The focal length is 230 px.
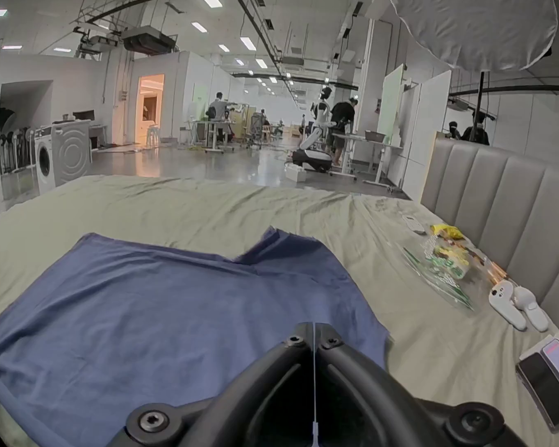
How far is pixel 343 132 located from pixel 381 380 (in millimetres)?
4447

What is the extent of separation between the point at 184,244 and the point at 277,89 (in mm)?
7234

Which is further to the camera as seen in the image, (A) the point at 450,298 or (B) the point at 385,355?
(A) the point at 450,298

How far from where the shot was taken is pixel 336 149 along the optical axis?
434.2 centimetres

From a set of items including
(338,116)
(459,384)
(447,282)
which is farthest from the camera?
(338,116)

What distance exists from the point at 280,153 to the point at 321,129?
1883mm

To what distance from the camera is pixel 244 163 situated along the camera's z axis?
4330 mm

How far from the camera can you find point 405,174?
313.6cm

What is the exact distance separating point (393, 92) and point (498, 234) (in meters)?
3.918

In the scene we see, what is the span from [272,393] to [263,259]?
40.5cm

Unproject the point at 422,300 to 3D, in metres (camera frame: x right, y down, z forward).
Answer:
(0.278, 0.154, 0.384)

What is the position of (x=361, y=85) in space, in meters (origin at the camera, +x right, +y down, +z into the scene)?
(1.934, -3.475, 4.910)

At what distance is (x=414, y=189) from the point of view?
2.702 m

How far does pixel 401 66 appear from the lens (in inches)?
113.46

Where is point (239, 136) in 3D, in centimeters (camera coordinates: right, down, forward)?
(-122.3, -251.5, 644.8)

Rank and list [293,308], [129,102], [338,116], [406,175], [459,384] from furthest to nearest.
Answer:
1. [129,102]
2. [338,116]
3. [406,175]
4. [293,308]
5. [459,384]

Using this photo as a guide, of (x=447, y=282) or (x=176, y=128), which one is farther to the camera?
(x=176, y=128)

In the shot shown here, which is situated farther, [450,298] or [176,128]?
[176,128]

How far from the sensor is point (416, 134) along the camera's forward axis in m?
2.756

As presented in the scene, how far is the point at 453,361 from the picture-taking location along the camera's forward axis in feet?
0.799

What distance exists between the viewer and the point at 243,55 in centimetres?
628.2

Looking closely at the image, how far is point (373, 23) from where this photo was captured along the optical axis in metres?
4.155

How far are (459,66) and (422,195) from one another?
74.0 cm
